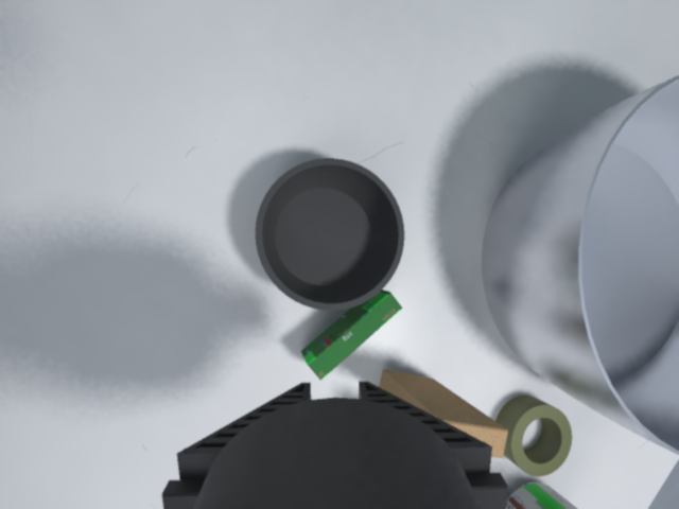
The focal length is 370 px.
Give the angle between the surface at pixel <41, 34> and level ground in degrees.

Roughly 0°

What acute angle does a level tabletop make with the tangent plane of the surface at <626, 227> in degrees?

Roughly 0°

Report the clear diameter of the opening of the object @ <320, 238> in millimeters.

Roughly 79 mm

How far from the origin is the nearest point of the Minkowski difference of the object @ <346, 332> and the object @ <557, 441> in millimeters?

Roughly 120 mm

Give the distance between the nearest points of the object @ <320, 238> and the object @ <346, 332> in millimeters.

Roughly 5 mm

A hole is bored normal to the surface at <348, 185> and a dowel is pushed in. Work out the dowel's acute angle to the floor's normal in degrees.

Roughly 66°

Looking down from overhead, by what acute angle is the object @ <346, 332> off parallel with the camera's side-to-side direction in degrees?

Roughly 39°

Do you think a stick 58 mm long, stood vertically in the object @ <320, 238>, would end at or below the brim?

No

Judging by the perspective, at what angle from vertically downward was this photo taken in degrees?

Roughly 13°

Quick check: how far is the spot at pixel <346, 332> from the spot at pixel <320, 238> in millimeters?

Roughly 62 mm

